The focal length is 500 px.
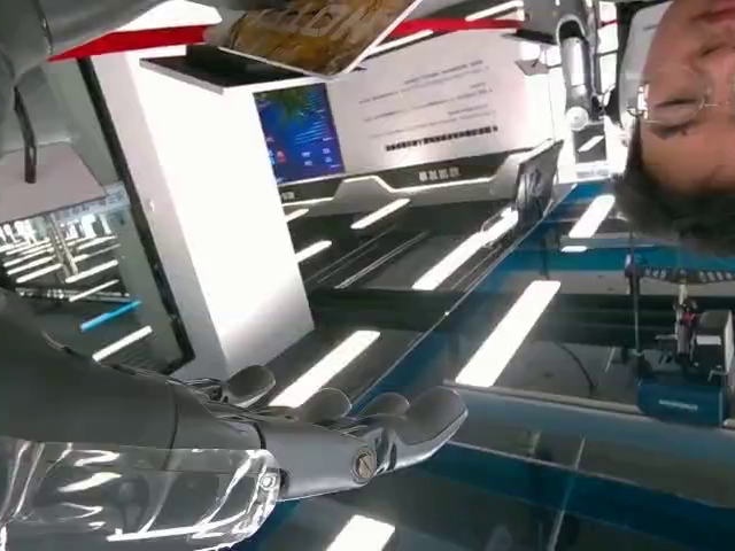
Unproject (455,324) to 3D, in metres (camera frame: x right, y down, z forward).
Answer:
(0.585, 0.331, 3.408)

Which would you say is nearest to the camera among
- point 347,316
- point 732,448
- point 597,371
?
point 732,448

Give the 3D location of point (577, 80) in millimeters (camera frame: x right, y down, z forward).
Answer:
(709, -664, 1739)

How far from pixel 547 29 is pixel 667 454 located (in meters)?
2.217

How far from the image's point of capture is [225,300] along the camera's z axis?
3446mm

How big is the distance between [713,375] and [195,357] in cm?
317.3

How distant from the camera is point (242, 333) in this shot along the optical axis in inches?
140.13

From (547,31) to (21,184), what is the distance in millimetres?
2703

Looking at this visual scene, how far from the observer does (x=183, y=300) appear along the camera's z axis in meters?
3.526

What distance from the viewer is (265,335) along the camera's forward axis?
3.696 m

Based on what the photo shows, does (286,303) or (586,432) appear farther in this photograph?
(286,303)

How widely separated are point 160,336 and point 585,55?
10.979 ft

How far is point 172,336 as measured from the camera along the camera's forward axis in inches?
144.86

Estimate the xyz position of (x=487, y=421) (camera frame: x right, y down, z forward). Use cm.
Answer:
(58.4, 72.1, 247.7)

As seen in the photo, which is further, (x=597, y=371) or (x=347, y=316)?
(x=347, y=316)

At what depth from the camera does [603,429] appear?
211.8 centimetres

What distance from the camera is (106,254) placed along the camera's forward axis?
3.675m

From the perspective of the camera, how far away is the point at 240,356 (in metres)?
3.552

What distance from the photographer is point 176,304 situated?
3628 millimetres

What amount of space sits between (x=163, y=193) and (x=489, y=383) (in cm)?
231.7

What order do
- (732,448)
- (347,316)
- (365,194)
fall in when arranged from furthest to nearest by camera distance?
(365,194) → (347,316) → (732,448)

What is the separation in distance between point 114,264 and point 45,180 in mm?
2754

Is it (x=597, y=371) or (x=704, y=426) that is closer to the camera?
(x=704, y=426)
